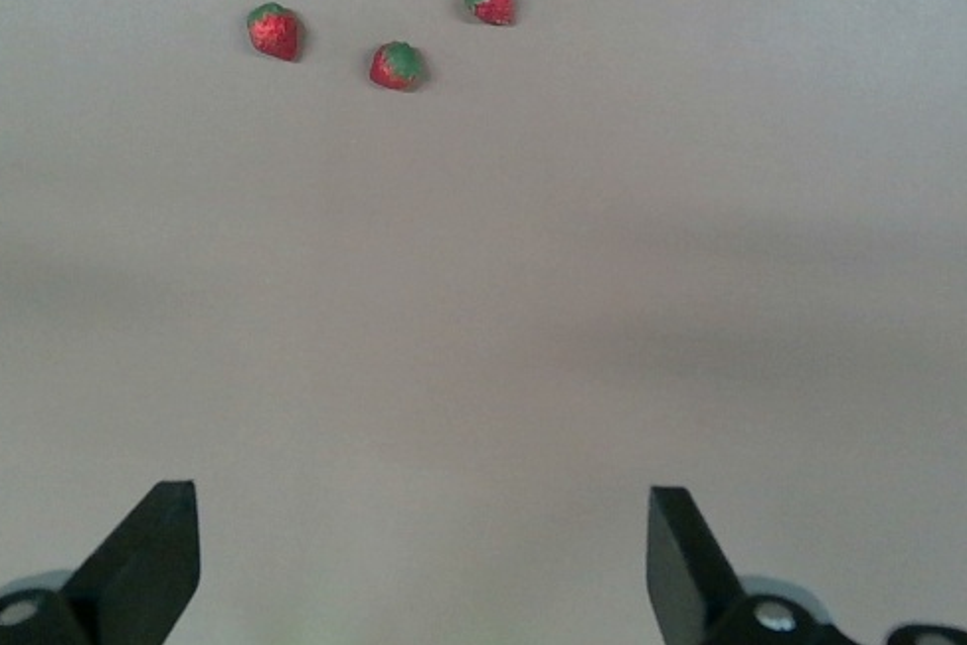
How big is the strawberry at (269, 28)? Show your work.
Physical size ≈ 3.6 cm
Opposite edges: (248, 22), (301, 38)
Apparent size = √((301 - 248)² + (38 - 22)²) = 55 px
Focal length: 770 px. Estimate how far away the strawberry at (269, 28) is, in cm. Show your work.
Distance = focal length · physical size / apparent size = 770 · 3.6 / 55 = 50.4 cm
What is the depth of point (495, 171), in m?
0.565
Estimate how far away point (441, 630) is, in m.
0.671
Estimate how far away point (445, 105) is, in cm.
55.2
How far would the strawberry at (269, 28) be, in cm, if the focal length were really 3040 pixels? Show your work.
Distance = focal length · physical size / apparent size = 3040 · 3.6 / 55 = 199.0 cm
